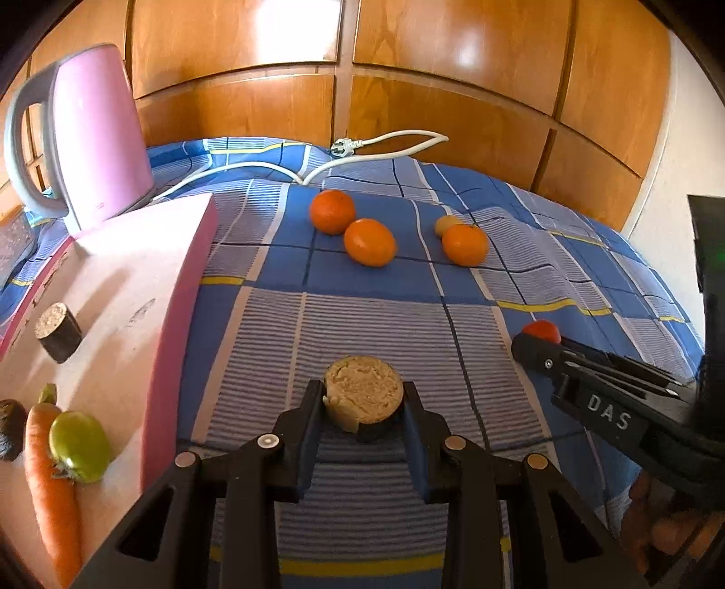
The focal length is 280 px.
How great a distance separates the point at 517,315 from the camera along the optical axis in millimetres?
188

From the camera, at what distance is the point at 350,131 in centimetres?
37.1

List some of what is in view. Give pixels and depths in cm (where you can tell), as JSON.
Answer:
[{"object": "pink kettle", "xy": [98, 132]}, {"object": "green tomato", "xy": [79, 446]}, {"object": "white power cord", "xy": [381, 141]}, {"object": "blue checked cloth", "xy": [372, 281], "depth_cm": 19.3}, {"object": "small yellowish fruit", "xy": [447, 224], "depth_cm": 23.8}, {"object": "pink-edged tray", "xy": [181, 290], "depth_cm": 12.9}]

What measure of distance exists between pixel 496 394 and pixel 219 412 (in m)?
0.143

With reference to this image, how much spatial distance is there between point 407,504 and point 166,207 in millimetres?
278

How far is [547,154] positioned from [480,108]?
0.562 feet

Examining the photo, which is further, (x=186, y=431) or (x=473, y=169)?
(x=473, y=169)

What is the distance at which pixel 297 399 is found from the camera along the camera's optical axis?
0.124m

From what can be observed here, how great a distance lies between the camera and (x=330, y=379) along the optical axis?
109mm

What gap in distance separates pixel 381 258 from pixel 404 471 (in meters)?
0.139

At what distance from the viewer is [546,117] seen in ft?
1.064

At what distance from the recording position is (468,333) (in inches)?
6.65

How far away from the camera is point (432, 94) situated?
0.322 m

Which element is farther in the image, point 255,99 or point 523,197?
point 523,197

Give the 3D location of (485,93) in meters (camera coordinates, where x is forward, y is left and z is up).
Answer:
(0.313, -0.205, 0.365)

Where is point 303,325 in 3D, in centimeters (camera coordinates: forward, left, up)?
(15.7, 3.2, -0.5)

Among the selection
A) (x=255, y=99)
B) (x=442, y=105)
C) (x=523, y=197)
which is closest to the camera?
(x=255, y=99)

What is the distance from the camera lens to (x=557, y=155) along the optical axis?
0.376 metres
